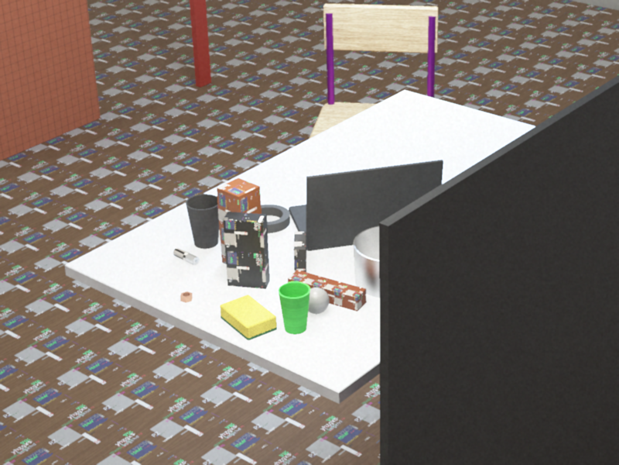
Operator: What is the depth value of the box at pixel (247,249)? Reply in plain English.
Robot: The box at pixel (247,249) has a depth from the camera of 9.2 feet.
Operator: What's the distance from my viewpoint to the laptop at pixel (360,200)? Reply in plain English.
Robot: Measured from the camera, the laptop at pixel (360,200) is 9.6 feet away.
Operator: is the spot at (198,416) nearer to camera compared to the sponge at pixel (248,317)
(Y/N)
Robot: N
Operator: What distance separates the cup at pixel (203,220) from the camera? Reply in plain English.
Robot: The scene depth at the cup at pixel (203,220) is 9.7 feet.
